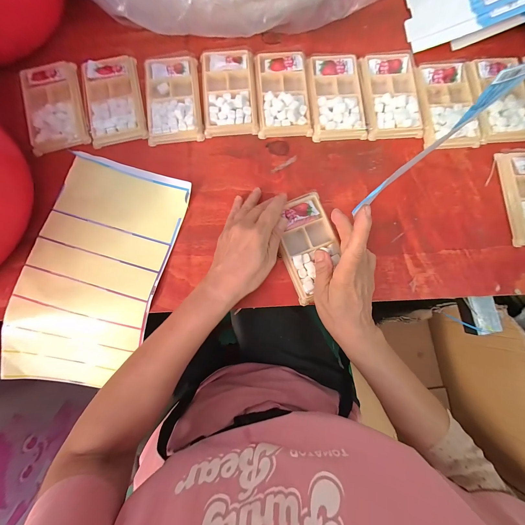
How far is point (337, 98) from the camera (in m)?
0.334
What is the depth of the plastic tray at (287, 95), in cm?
34.2
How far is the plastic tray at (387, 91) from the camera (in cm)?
34.0
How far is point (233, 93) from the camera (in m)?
0.338
